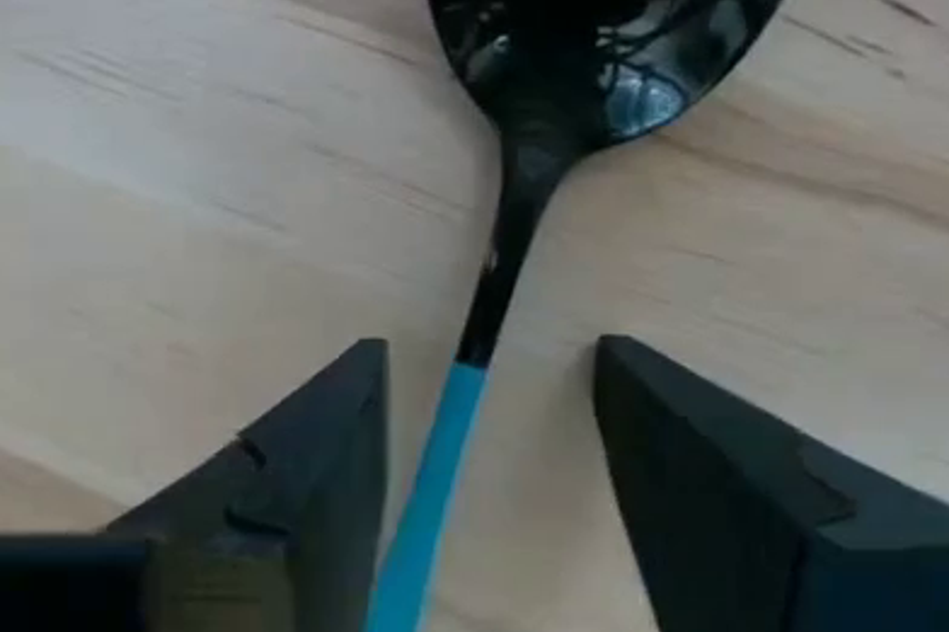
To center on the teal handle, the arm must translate left.
